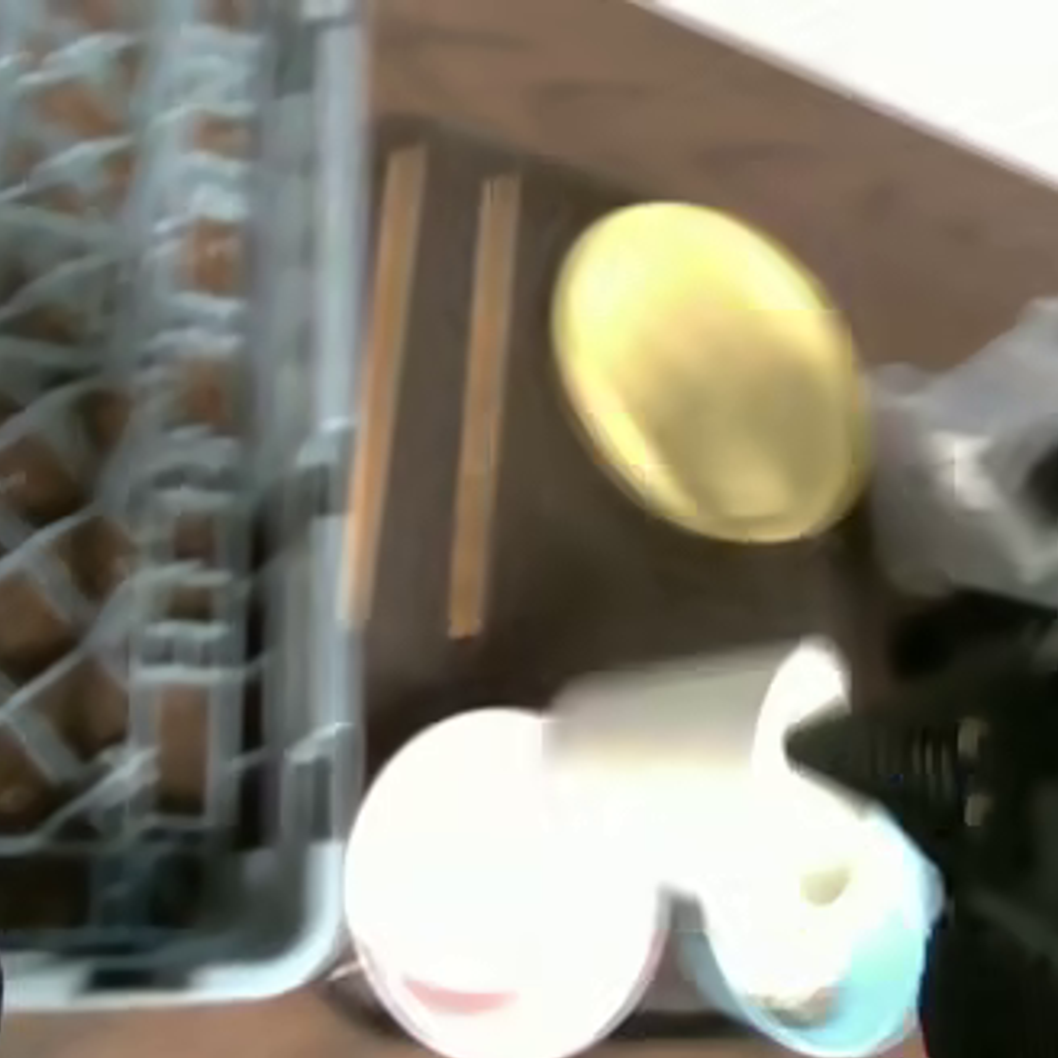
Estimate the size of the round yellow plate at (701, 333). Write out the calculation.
Real size ≈ 17.9 cm
Edges: (668, 205), (751, 540)
Size in pixels = sqrt((751 - 668)^2 + (540 - 205)^2) = 345 px
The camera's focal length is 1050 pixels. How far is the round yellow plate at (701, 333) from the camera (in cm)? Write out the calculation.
Distance = focal length * real size / size in pixels = 1050 * 17.9 / 345 = 54.5 cm
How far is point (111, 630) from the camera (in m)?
0.361
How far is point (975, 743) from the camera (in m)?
0.281
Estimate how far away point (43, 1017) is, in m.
0.330
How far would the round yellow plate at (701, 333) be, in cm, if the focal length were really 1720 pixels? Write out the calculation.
Distance = focal length * real size / size in pixels = 1720 * 17.9 / 345 = 89.2 cm
